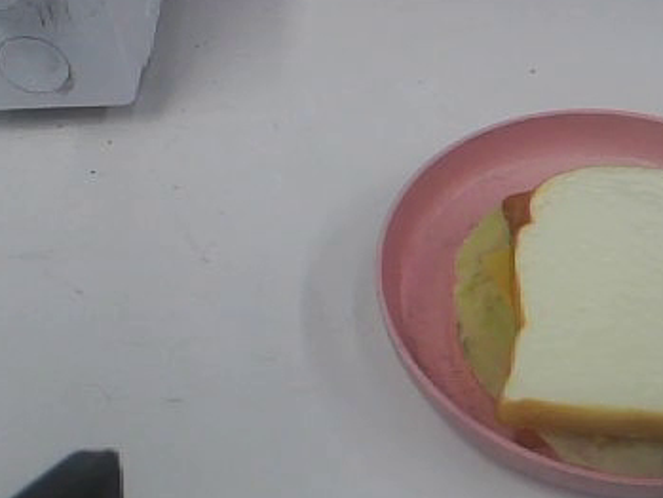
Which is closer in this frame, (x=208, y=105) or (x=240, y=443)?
(x=240, y=443)

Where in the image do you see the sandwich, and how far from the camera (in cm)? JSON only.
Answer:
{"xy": [639, 306], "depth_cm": 37.1}

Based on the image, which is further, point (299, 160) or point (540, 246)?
point (299, 160)

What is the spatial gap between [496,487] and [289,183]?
20.1 cm

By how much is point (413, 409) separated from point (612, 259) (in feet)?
0.348

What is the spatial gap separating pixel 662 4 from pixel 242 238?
31.1 centimetres

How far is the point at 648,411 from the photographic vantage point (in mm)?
343

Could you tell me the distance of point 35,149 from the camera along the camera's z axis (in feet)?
1.748

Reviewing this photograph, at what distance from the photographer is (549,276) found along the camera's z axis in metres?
0.384

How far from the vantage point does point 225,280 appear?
0.462 m

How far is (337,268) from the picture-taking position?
462mm

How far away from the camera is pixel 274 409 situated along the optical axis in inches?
16.23

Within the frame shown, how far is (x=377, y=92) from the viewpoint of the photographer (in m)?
0.547

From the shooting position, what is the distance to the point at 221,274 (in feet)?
1.523

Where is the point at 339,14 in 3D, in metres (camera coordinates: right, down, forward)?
(0.005, -0.147, 0.599)

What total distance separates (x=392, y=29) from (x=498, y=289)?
0.763 ft

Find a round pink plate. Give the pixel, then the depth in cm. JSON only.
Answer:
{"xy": [422, 259], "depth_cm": 45.1}

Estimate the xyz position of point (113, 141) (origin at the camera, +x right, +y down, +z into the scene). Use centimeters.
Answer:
(-11.9, -5.8, 53.2)

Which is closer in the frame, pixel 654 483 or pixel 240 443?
pixel 654 483
